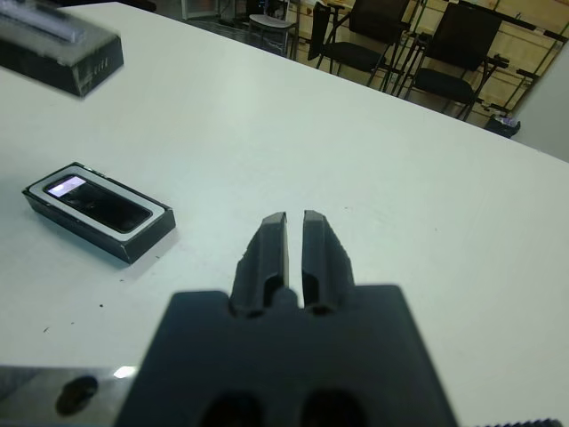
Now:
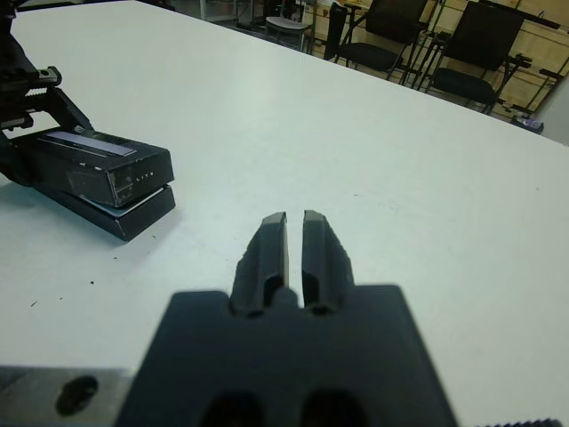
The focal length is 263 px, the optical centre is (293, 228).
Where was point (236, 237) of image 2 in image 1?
[235, 255]
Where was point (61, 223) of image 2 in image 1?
[64, 247]
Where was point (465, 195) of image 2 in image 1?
[445, 204]
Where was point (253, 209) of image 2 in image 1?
[250, 225]
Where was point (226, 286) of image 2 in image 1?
hidden
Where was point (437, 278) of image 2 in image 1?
[421, 287]
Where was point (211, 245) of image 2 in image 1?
[211, 264]
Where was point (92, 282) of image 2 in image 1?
[101, 305]
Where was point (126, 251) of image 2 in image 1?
[131, 273]
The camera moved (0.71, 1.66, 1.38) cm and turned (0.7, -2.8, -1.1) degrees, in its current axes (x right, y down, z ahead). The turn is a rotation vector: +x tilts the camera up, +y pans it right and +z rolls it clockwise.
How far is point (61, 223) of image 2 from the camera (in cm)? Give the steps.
Same point in image 1: (64, 247)
Lens distortion: small
With the camera's turn undone = (64, 247) rotated by (-0.7, 2.8, 1.1) degrees = (85, 245)
Parallax in x = 85 - 61 = 24 px
Pixels from centre = 85 - 293 = -208 px
Depth = (focal length · move right - pixels from centre · move ahead) / parallax = (263 · 0.71 - (-208) · 1.38) / 24 = (186.73 - (-287.04)) / 24 = 473.77 / 24 = 19.7 cm
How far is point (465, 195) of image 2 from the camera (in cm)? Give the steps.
Same point in image 1: (445, 204)
Lens distortion: small
With the camera's turn undone = (445, 204) rotated by (-0.7, 2.8, 1.1) degrees = (463, 210)
Parallax in y = 210 - 195 = 15 px
Pixels from centre = 210 - 228 = -18 px
Depth = (focal length · move down - pixels from centre · move ahead) / parallax = (263 · 1.66 - (-18) · 1.38) / 15 = (436.58 - (-24.84)) / 15 = 461.42 / 15 = 30.8 cm
